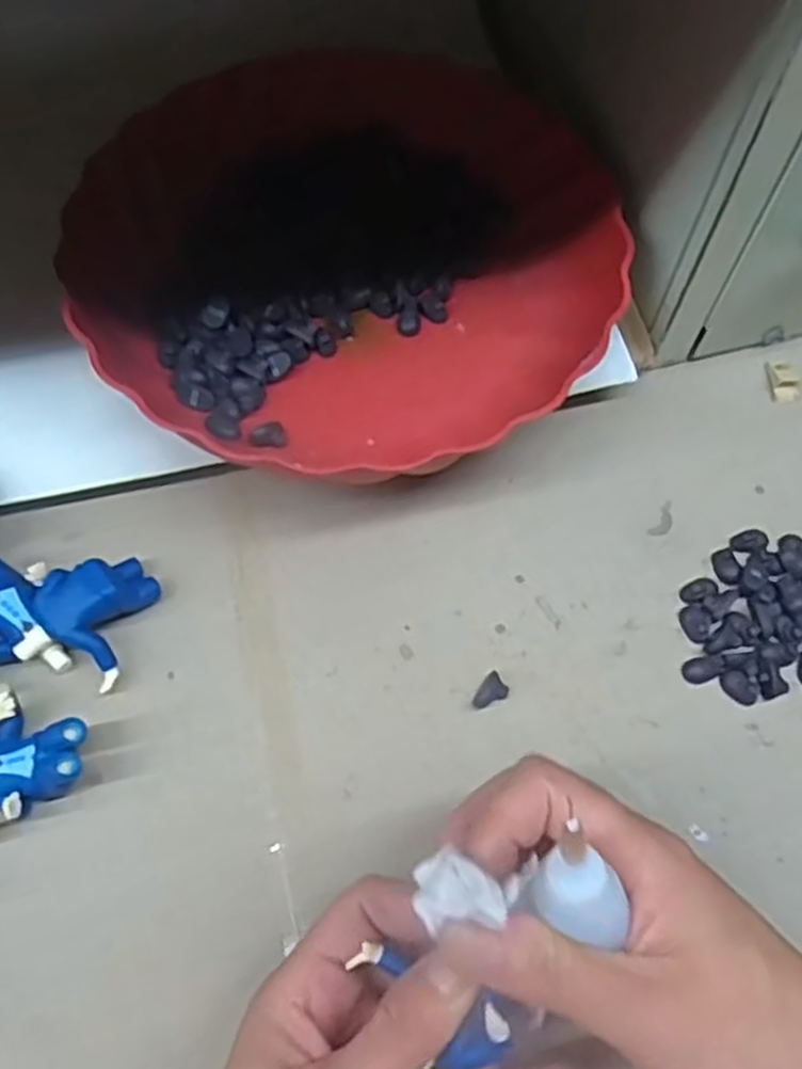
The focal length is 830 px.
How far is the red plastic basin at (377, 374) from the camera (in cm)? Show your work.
Opposite edges: (54, 264), (631, 264)
Physical size ≈ 27.8 cm
Size in pixels = 631 − 54 = 577 px
Depth = focal length × physical size ÷ size in pixels = 830 × 27.8 ÷ 577 = 40.0 cm
